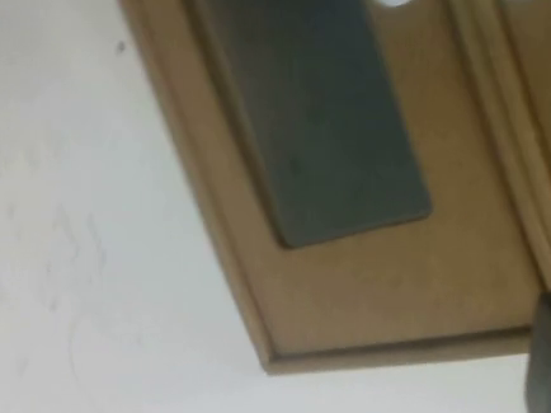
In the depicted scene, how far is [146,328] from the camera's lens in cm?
30.8

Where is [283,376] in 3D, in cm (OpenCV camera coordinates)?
(0.4, 8.0, 35.9)

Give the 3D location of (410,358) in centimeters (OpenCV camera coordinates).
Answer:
(5.1, 5.8, 29.0)

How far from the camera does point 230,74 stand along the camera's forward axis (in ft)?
0.978

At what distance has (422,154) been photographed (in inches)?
10.13

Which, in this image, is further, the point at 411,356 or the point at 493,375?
the point at 493,375

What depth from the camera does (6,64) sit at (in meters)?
0.287

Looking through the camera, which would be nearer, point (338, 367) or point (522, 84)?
point (522, 84)

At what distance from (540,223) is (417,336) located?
70 mm

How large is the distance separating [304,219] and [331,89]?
55 mm

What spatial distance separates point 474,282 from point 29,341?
0.507ft

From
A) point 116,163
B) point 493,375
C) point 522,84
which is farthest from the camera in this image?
point 493,375

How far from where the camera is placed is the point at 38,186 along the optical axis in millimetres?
286

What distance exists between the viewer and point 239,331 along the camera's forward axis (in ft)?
1.132

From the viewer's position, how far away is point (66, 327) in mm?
282

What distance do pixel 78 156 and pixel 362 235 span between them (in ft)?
0.376

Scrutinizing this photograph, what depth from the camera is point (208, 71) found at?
1.001ft

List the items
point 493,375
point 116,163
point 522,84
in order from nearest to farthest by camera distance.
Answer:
1. point 522,84
2. point 116,163
3. point 493,375

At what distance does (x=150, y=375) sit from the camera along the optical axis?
304mm

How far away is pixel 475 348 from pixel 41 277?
156mm

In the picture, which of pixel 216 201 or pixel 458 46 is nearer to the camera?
pixel 458 46

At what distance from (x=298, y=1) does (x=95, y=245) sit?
12.1 centimetres

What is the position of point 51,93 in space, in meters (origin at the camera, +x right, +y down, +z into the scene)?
(-0.086, -0.044, 0.299)
